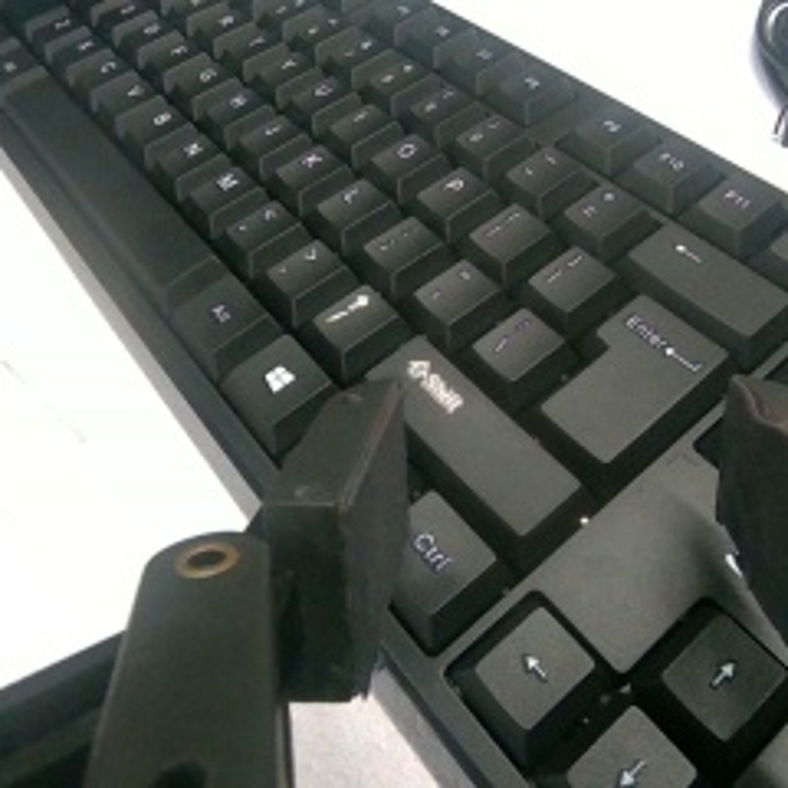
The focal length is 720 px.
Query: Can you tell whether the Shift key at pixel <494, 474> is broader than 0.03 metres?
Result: No.
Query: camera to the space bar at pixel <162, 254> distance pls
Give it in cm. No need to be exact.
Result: Roughly 16 centimetres from the viewpoint.
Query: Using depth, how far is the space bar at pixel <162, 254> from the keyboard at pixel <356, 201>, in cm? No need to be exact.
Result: 5 centimetres or so.
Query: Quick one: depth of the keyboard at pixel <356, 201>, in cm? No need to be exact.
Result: Estimated at 16 centimetres.
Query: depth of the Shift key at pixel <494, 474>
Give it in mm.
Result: It's roughly 123 millimetres from the lens.
